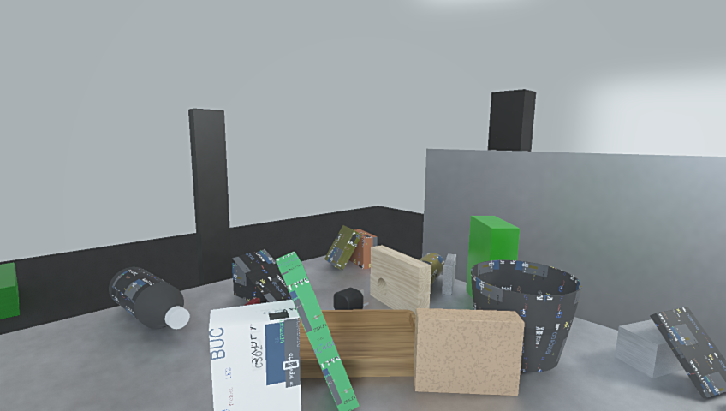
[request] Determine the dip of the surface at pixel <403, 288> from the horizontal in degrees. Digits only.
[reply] 90
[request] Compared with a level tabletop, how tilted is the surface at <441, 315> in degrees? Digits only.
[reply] 2
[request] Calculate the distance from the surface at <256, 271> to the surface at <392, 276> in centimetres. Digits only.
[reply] 25.7
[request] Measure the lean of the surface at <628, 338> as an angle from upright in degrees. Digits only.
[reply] 0
